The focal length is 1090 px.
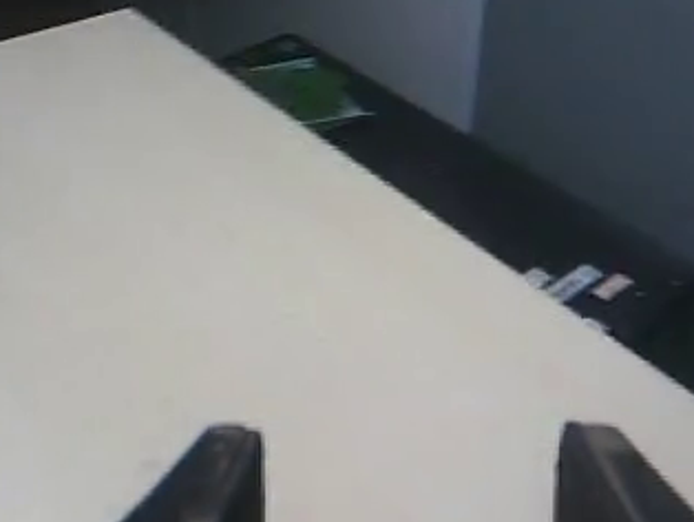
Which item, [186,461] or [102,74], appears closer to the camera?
[186,461]

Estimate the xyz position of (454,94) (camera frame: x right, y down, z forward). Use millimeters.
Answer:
(107, -168, 1081)

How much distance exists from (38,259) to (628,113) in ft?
1.699

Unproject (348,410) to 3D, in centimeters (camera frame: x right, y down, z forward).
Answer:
(0.1, 6.5, 48.1)

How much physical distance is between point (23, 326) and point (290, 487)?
0.526 ft

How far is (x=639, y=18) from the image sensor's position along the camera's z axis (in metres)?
0.837

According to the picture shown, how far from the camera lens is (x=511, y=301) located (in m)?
0.541

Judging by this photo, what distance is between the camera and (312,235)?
582 millimetres

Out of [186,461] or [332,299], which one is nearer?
[186,461]

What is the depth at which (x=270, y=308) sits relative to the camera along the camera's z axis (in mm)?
535

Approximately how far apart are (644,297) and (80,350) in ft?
1.596

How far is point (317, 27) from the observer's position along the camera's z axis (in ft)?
4.144

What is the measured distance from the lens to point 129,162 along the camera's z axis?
0.635m

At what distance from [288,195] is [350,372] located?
146 mm

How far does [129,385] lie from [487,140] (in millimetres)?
637

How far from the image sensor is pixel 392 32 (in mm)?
1135

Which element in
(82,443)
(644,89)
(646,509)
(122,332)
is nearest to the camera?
(646,509)

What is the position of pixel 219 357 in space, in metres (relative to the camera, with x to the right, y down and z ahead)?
(-0.058, 0.044, 0.508)

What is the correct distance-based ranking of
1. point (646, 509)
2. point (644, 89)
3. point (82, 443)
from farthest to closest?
point (644, 89) > point (82, 443) > point (646, 509)

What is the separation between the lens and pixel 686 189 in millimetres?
864

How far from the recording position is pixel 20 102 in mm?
688

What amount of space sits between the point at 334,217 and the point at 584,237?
1.228 ft

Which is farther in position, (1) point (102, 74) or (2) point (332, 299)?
(1) point (102, 74)
